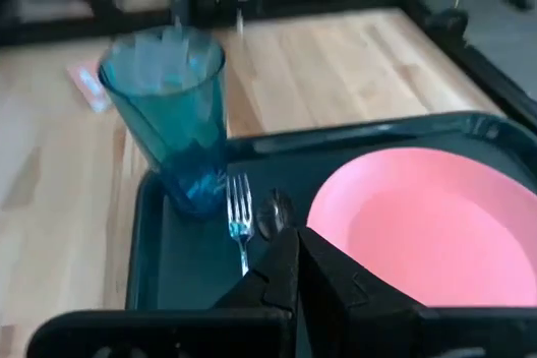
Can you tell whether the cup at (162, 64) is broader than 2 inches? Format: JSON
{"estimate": true}
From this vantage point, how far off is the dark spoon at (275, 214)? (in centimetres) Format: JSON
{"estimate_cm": 33.0}
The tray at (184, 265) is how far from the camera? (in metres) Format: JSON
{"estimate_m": 0.307}
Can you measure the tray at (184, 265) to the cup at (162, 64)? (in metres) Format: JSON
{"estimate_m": 0.178}
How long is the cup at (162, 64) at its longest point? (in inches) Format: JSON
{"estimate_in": 5.4}
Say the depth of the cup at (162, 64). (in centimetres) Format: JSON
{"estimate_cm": 26.7}
